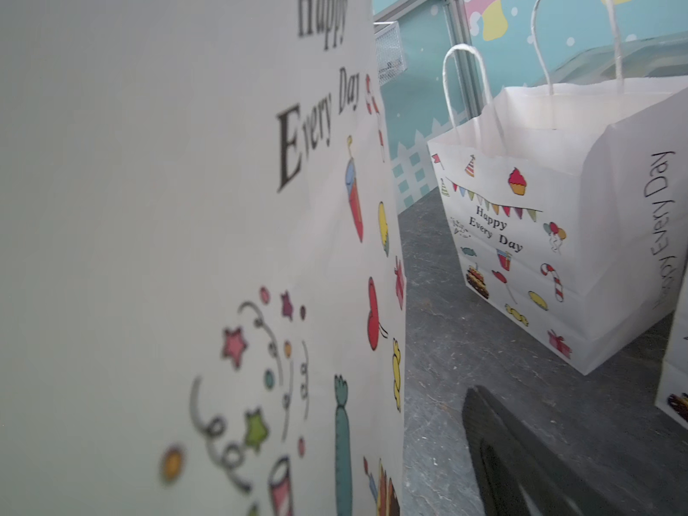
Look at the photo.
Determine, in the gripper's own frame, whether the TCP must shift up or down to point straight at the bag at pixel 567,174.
up
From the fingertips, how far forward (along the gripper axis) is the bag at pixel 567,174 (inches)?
6.8 in
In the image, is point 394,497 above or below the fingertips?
below
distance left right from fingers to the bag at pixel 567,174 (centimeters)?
right 18.4 cm
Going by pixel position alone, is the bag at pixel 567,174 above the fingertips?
yes
